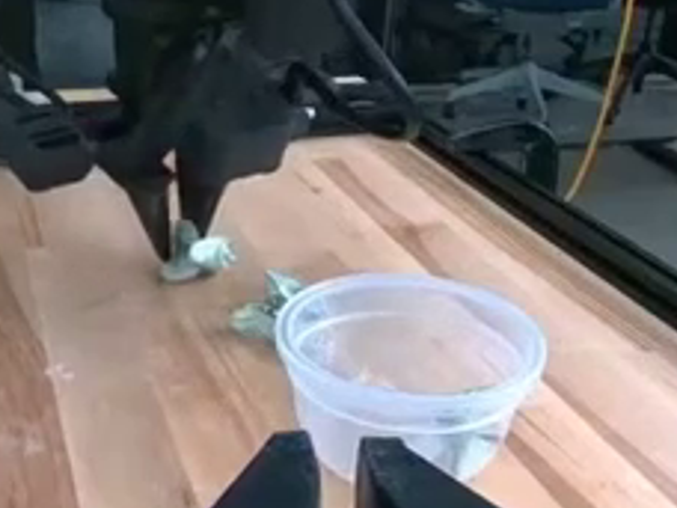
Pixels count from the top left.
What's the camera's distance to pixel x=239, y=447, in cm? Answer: 39.3 cm
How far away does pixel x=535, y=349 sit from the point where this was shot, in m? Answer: 0.371 m
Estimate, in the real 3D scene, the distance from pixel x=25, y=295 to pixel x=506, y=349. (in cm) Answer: 26.0 cm
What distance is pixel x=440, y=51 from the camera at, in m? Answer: 3.544 m
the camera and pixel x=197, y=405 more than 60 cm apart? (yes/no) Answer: No
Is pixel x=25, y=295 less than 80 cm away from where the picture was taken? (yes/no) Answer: Yes
